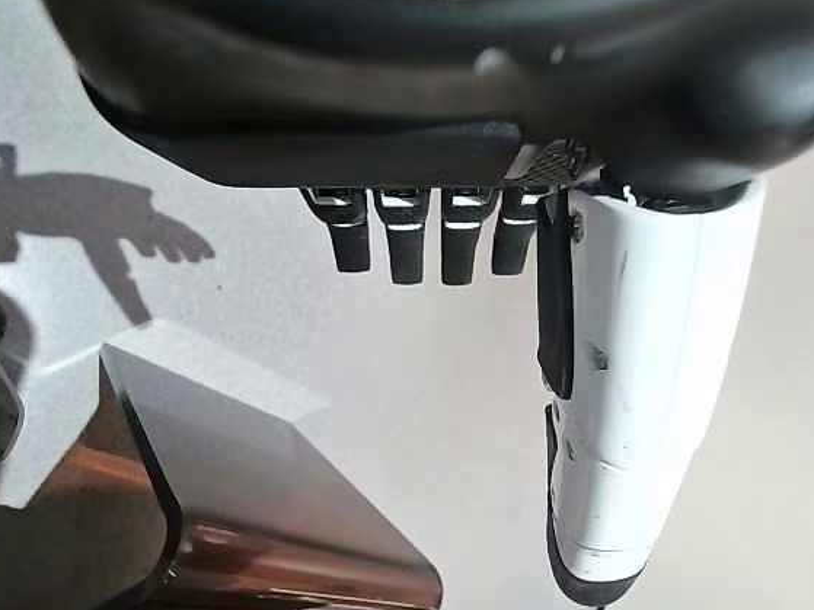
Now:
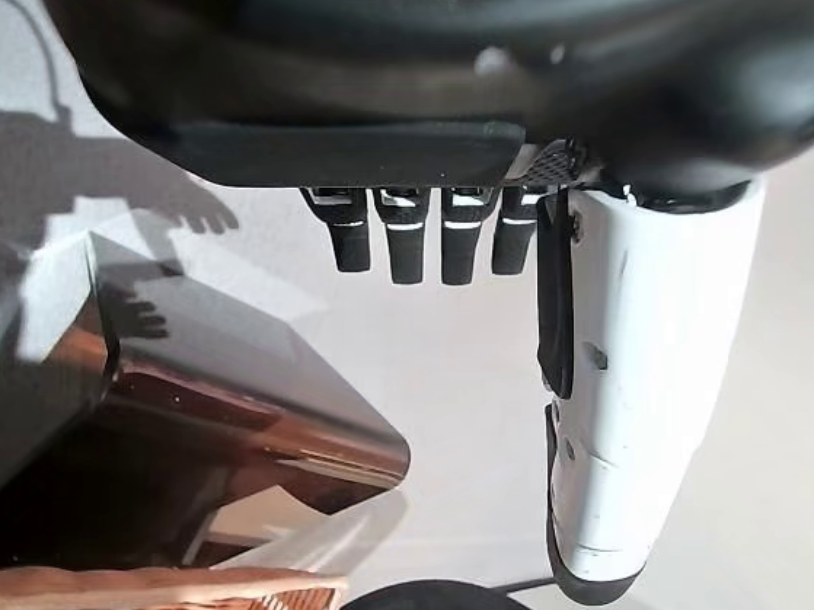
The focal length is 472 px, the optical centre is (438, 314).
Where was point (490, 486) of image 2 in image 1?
[481, 582]
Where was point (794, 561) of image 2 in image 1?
out of view
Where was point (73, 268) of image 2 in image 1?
[85, 383]
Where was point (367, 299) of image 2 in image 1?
[369, 394]
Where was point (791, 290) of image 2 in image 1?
[757, 373]
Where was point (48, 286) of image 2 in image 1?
[57, 402]
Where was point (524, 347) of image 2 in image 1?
[513, 432]
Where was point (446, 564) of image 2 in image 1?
out of view
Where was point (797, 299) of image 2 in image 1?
[763, 381]
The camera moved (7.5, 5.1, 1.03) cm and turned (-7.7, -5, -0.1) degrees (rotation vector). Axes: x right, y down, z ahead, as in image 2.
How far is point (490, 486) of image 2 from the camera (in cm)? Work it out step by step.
In image 1: (481, 582)
Lens distortion: small
With the camera's turn undone = (481, 582) rotated by (7.7, 5, 0.1) degrees = (519, 506)
Disparity in x = 519 - 490 = 29 px
Pixels from centre = 519 - 438 = 81 px
Depth = (focal length * move right - pixels from centre * move ahead) / disparity = (472 * 7.5 - 81 * 1.03) / 29 = (3540 - 83.43) / 29 = 3456.57 / 29 = 119.2 cm
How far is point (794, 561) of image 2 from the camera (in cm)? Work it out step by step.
In image 1: out of view, so can't triangulate
Estimated depth: about 120.8 cm
